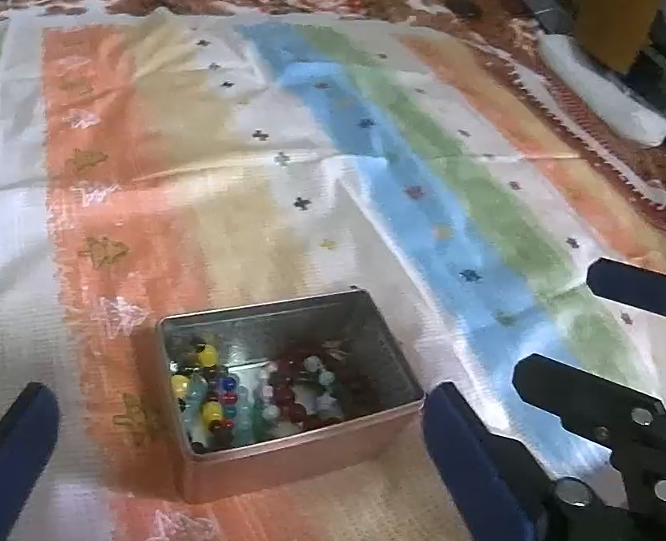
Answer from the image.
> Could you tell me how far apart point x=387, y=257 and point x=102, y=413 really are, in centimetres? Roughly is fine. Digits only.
28
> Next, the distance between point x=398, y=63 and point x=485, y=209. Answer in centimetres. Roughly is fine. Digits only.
37
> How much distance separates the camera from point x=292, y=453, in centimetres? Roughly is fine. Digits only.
25
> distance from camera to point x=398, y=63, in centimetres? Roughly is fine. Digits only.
80
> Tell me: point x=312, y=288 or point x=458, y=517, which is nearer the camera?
point x=458, y=517
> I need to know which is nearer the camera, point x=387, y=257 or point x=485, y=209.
point x=387, y=257
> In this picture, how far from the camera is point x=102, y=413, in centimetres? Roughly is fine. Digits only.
27
